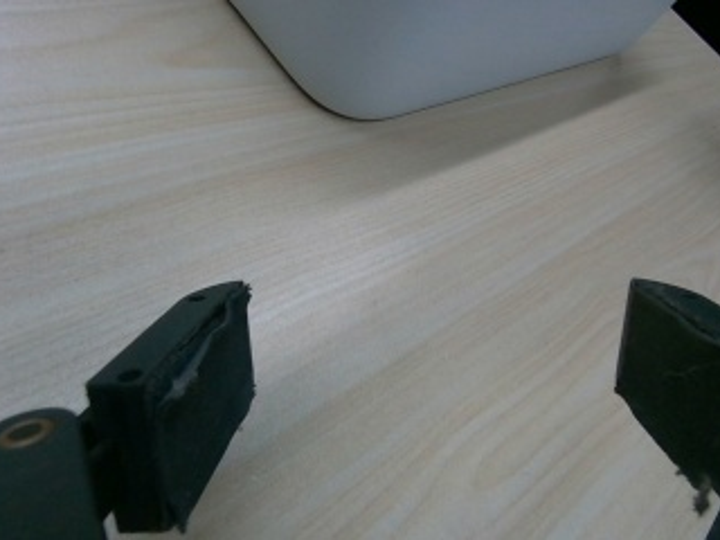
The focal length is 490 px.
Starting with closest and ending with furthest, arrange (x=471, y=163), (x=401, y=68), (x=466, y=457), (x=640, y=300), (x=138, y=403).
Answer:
(x=138, y=403) → (x=640, y=300) → (x=466, y=457) → (x=401, y=68) → (x=471, y=163)

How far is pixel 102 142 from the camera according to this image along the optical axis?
154 mm

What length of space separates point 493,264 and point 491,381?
49 millimetres

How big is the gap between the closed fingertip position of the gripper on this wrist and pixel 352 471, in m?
0.053

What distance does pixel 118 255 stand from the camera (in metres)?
0.137

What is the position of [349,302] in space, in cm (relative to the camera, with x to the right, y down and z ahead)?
(-0.3, 1.0, 15.6)

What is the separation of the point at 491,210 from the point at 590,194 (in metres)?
0.072

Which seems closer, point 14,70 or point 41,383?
point 41,383

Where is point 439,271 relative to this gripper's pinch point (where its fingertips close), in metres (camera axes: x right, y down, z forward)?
(0.011, -0.007, 0.065)

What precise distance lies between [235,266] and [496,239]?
0.105m

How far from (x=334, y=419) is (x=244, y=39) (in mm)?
156

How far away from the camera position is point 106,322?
0.418 ft

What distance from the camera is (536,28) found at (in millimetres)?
209

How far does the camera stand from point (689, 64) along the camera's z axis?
0.408 m

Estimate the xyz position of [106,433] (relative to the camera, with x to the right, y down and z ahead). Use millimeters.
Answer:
(-32, 21, 65)

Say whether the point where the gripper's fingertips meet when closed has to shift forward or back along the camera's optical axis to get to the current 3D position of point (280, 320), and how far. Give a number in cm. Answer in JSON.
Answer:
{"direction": "forward", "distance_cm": 3.2}

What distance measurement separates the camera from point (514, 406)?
159 millimetres

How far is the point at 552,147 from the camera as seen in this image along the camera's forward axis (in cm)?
25.0

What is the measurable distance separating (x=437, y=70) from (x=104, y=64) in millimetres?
118

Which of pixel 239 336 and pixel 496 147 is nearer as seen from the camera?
pixel 239 336

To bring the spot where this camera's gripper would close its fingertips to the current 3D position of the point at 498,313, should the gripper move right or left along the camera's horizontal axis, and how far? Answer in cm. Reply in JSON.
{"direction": "right", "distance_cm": 3.2}

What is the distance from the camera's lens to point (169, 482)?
0.068m

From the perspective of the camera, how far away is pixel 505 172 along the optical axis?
22.3 centimetres

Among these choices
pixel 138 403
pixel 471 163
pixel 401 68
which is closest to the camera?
pixel 138 403

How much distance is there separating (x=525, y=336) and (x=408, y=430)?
0.206 ft

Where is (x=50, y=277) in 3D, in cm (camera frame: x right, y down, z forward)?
(-7.7, 0.2, 12.8)
